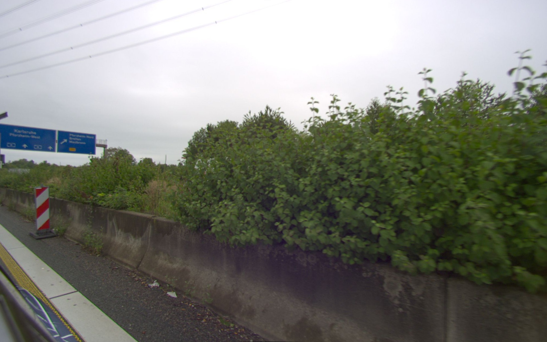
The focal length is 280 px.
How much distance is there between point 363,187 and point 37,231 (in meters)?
8.61

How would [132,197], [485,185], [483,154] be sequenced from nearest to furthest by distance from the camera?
[485,185] → [483,154] → [132,197]

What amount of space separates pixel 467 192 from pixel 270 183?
5.09 feet

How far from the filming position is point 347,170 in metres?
2.38

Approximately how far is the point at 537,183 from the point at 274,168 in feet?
6.37

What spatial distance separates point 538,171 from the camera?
1.67 meters

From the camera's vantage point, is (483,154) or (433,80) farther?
(433,80)

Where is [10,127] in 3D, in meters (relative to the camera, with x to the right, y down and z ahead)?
(-45.77, -7.34, 50.20)

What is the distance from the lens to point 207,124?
174 ft

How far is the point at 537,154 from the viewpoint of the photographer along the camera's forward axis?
1.67 m

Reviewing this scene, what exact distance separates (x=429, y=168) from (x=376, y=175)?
386 millimetres

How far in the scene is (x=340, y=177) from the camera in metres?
2.42

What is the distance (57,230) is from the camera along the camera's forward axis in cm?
678

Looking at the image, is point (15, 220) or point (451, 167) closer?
point (451, 167)

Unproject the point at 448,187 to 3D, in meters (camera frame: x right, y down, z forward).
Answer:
(1.12, 0.10, 1.77)

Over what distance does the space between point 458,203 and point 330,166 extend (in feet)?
3.64

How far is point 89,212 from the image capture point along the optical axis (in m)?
6.15

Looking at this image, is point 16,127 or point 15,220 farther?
point 16,127

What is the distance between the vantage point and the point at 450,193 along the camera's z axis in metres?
1.78

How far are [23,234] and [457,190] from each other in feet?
30.4

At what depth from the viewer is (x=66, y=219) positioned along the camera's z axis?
718cm

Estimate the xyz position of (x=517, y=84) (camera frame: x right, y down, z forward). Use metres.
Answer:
(1.82, -0.61, 2.08)

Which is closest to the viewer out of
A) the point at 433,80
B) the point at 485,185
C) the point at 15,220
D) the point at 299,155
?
the point at 485,185
